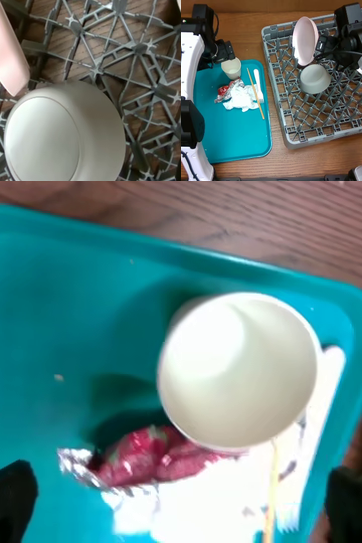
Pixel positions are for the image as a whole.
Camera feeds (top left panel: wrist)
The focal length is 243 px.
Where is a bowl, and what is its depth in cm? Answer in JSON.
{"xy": [64, 141], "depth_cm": 19.2}
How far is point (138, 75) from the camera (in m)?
0.294
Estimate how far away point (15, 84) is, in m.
0.184
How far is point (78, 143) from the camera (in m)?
0.187
